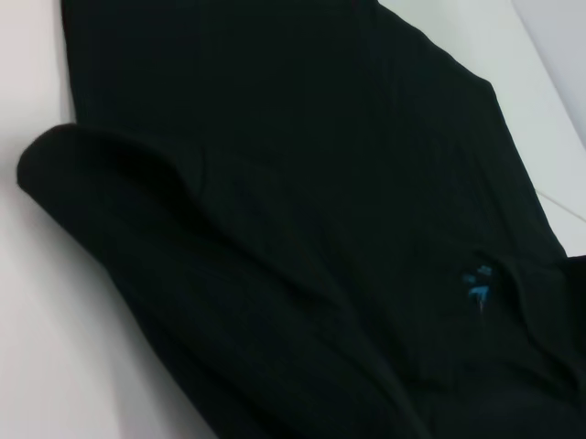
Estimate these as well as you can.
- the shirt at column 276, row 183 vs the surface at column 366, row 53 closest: The shirt at column 276, row 183.
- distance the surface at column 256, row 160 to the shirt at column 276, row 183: 16 millimeters.
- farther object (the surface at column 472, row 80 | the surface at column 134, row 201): The surface at column 472, row 80.
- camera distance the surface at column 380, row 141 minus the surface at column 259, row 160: 108 millimeters.
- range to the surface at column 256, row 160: 274 millimeters.
